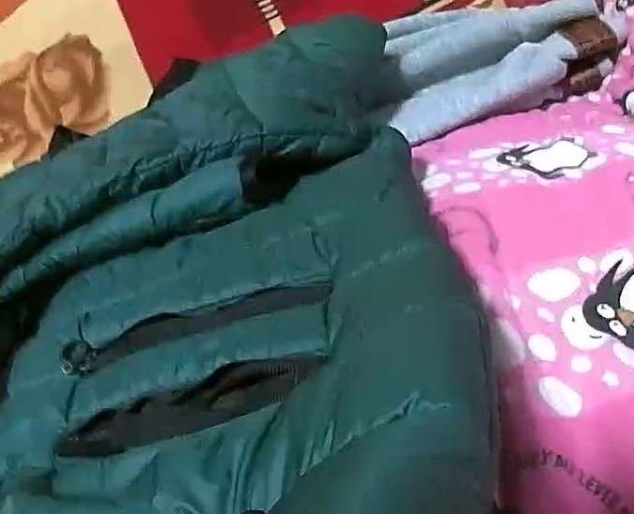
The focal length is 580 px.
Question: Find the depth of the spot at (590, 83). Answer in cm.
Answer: Approx. 35.9 centimeters

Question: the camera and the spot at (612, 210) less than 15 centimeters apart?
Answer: Nope

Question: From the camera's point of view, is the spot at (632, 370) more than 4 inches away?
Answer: Yep

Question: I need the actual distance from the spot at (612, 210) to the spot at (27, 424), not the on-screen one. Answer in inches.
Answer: Approx. 9.8 inches

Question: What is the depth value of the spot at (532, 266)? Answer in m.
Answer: Approx. 0.202 meters

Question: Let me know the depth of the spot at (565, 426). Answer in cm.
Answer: Approx. 14.4 centimeters

